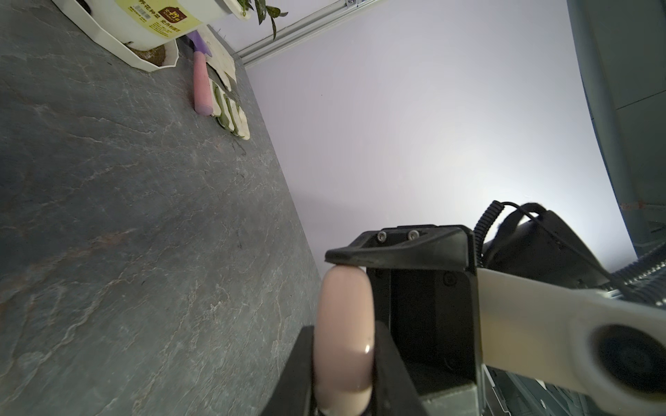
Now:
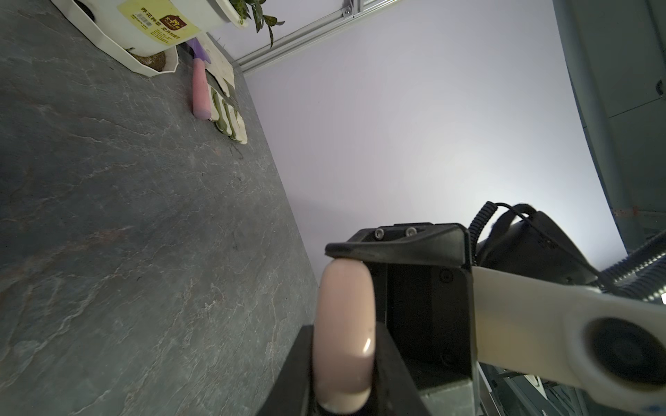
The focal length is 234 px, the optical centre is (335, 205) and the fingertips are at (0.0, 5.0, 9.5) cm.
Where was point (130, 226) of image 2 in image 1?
[134, 228]
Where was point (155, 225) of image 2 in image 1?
[159, 226]
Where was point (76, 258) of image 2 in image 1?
[78, 264]
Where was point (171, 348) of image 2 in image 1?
[177, 352]
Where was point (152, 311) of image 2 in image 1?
[157, 315]
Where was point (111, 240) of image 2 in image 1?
[114, 244]
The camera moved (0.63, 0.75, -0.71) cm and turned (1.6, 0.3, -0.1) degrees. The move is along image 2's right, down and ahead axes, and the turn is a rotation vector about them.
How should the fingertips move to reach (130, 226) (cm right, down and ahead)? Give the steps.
In image 1: (134, 228)
Lens distortion: small
With the camera's turn undone = (134, 228) rotated by (-1.6, -0.3, 0.1) degrees = (131, 234)
Parallax in y = 234 - 226 = 8 px, too small to triangulate
Depth ~ 21.7 cm
Right of the camera ~ -19.1 cm
Down from the camera ~ 1.8 cm
Offset = (right, down, depth) - fingertips = (-19.1, 1.8, 21.7) - (0.0, 5.0, 9.5) = (-19.1, -3.2, 12.2) cm
Would the fingertips close on that exact spot? no
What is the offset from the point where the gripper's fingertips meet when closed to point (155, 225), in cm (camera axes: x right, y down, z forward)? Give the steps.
In image 1: (159, 226)
Lens distortion: small
With the camera's turn undone = (159, 226) rotated by (-1.6, -0.3, 0.1) degrees = (157, 232)
Parallax in y = 232 - 225 = 7 px, too small to triangulate
Depth ~ 24.2 cm
Right of the camera ~ -18.7 cm
Down from the camera ~ 1.9 cm
Offset = (right, down, depth) - fingertips = (-18.7, 1.9, 24.2) - (0.0, 5.0, 9.5) = (-18.7, -3.1, 14.7) cm
Would the fingertips close on that exact spot? no
